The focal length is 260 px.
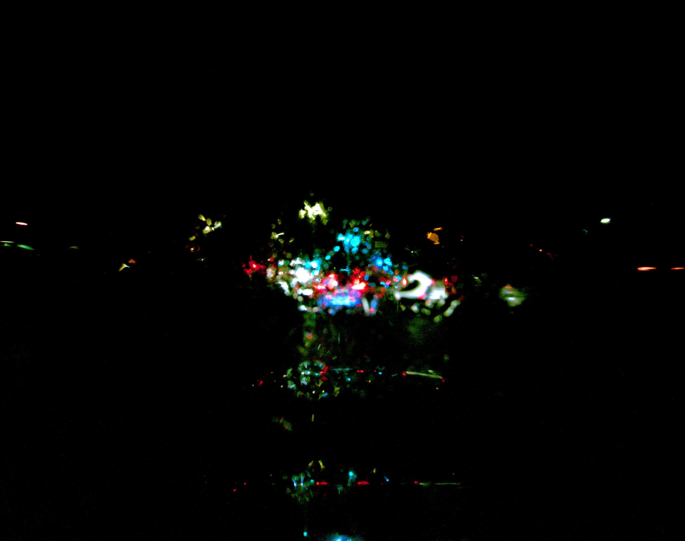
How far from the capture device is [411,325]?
8601mm

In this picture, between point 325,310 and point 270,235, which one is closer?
point 270,235

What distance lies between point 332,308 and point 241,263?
9.80 ft

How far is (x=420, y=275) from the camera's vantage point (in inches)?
352

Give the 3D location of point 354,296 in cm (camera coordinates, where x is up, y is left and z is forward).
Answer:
(-82, -39, 807)

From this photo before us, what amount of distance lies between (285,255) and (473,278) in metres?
6.33

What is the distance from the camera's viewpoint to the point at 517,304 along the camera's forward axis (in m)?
8.17

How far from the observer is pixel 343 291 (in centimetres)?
805

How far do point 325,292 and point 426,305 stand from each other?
11.8 feet

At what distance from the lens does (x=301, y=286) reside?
891 inches

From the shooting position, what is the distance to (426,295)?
8847 mm

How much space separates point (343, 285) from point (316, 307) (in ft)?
3.56

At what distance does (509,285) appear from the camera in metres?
8.20

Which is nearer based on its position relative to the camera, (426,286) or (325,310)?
(325,310)

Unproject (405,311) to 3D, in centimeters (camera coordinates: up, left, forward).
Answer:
(-140, -220, 891)

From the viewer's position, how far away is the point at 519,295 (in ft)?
26.9

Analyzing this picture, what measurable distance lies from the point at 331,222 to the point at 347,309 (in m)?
68.3

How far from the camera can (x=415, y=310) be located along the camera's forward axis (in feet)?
29.0

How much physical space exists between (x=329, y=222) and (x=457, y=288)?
67645 mm

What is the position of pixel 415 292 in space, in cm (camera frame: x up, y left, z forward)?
(-75, -253, 889)

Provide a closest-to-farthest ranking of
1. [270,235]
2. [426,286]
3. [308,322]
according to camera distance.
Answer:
[270,235], [308,322], [426,286]

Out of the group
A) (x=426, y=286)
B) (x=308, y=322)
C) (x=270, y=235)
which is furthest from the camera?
(x=426, y=286)
